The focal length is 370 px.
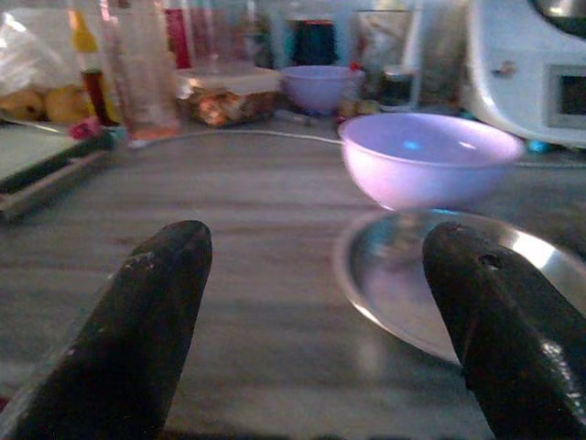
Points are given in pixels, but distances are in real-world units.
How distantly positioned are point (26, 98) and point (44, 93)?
2.4 cm

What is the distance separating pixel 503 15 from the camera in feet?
1.512

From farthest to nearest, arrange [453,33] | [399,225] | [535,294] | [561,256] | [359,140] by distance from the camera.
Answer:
[453,33], [359,140], [399,225], [561,256], [535,294]

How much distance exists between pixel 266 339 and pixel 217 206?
0.157 meters

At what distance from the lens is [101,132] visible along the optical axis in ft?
1.475

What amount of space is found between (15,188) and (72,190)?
45 mm

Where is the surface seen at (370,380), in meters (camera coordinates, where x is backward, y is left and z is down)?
(-0.171, -0.034, 0.073)

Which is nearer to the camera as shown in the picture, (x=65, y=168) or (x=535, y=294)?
(x=535, y=294)

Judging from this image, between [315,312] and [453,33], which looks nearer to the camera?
[315,312]

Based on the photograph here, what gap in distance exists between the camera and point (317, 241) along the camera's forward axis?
27.0cm

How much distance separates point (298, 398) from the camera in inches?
6.49

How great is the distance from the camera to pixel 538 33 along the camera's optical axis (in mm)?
451

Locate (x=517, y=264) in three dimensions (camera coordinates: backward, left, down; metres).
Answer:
(-0.071, -0.043, 0.008)

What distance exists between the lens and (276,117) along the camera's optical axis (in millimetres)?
575

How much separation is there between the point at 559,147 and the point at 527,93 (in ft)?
0.246

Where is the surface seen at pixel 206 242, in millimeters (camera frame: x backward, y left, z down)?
(-96, 23, 5)

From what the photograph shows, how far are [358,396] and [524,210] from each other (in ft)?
0.770

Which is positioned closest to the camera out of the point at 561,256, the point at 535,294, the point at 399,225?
the point at 535,294

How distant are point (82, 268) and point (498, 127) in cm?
46.8

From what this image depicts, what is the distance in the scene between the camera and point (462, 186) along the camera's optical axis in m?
0.258

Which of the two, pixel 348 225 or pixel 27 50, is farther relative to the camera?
pixel 27 50

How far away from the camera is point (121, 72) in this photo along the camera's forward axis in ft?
1.595

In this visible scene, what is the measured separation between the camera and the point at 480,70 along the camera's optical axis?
1.517 feet
